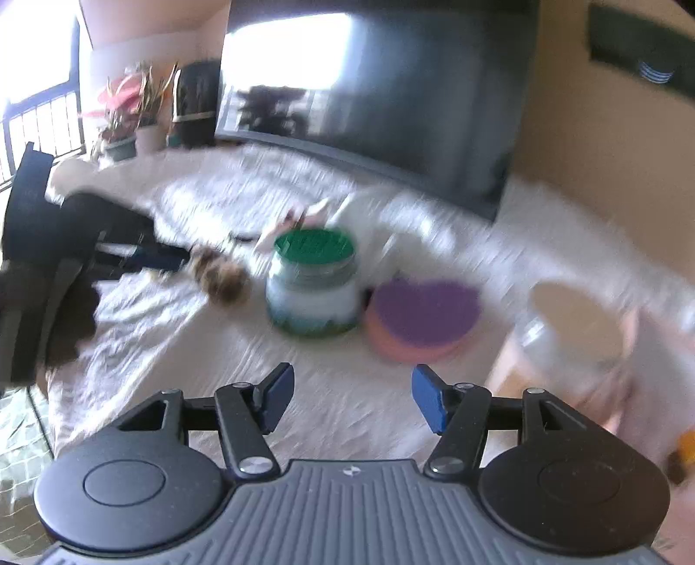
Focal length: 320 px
Q: Is it the green-lidded jar located at (312, 291) or the large black monitor located at (411, 91) that's farther from the camera? Tell me briefly.
A: Looks like the large black monitor.
Q: Tell me if the green-lidded jar located at (312, 291) is wider than 0.11 m. Write 1 for yes and 0 for no.
A: 0
